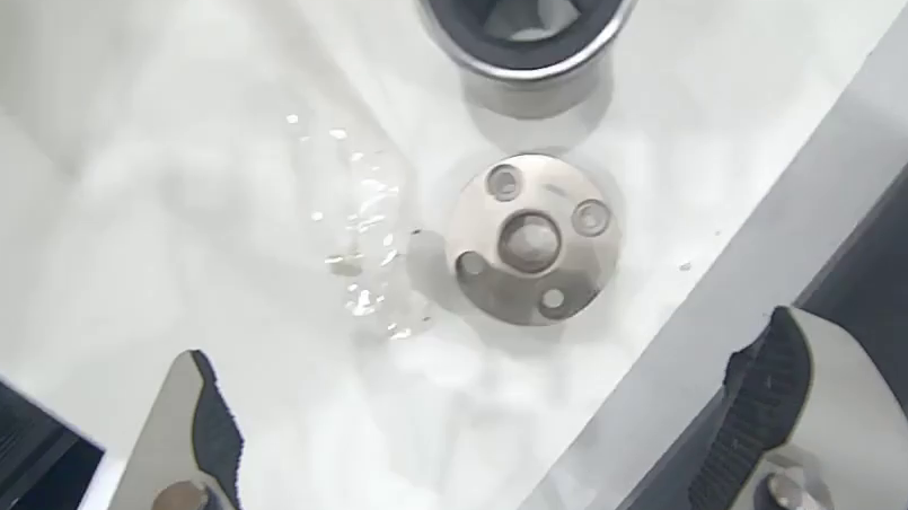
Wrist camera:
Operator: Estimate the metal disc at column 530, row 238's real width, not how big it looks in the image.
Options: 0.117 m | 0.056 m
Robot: 0.056 m
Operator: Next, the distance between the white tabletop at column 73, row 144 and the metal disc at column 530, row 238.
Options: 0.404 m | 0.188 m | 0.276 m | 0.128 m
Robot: 0.188 m
